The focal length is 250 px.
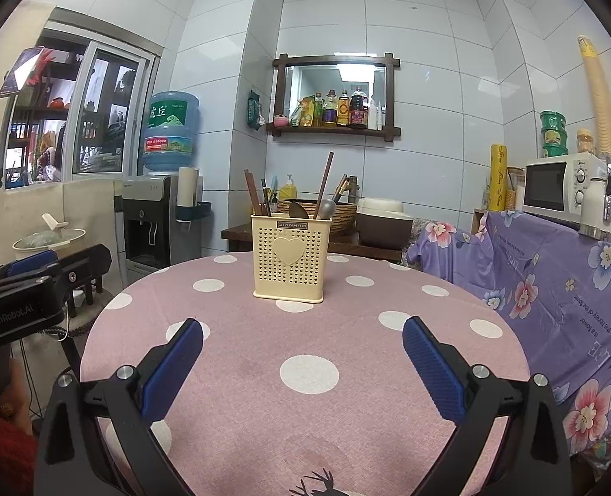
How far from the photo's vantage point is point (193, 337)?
0.10m

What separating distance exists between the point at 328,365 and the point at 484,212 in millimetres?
1244

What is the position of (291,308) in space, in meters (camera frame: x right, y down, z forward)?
(-0.024, 0.105, 0.426)

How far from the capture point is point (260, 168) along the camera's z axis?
4.575ft

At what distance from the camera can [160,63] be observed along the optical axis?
37.05 inches

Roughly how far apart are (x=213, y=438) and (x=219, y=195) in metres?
1.11

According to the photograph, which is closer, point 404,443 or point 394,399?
point 404,443

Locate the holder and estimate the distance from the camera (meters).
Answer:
(288, 257), 0.437 meters

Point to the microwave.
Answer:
(558, 188)

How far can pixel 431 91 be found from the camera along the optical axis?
1108mm

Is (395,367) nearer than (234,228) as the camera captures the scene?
Yes

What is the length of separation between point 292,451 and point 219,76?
4.618 feet

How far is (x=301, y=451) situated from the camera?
0.16 metres

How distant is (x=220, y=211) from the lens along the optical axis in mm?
1148

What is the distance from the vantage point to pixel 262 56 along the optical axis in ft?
3.67

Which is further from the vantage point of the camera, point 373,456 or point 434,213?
point 434,213

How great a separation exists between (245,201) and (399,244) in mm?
802

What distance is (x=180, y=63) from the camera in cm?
103.0

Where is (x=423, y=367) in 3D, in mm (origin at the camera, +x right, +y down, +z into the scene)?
(50, 50, 87)
